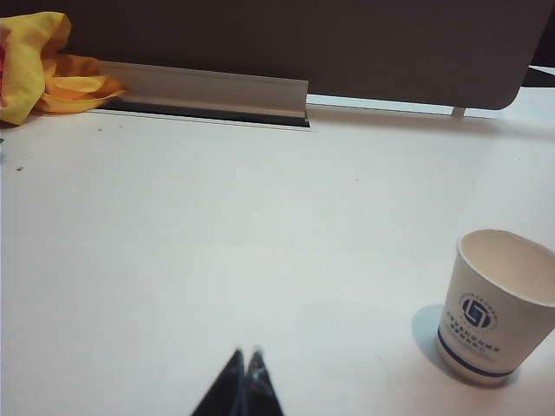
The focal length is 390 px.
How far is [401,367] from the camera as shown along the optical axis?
0.271m

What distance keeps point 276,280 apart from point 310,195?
0.156 m

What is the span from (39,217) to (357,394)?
12.83 inches

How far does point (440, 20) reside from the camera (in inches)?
27.20

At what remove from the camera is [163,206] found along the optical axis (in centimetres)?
41.3

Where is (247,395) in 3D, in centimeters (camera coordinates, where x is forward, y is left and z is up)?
(24.3, 2.3, -11.5)

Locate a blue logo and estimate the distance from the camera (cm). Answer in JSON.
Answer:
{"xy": [476, 314], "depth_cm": 24.1}

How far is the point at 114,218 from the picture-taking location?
386 millimetres

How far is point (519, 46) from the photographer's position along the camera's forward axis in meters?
0.723

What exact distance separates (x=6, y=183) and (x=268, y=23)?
47.3 centimetres

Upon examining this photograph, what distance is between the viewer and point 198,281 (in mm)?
323

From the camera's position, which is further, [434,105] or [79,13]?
[434,105]

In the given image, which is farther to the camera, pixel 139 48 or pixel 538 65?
pixel 538 65

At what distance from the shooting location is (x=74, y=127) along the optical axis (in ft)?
1.843

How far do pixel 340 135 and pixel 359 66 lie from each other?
17.3cm

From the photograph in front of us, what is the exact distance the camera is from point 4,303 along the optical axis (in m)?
0.284

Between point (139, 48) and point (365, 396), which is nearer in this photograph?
point (365, 396)

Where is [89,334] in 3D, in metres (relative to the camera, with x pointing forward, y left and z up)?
(0.270, 0.133, -0.085)
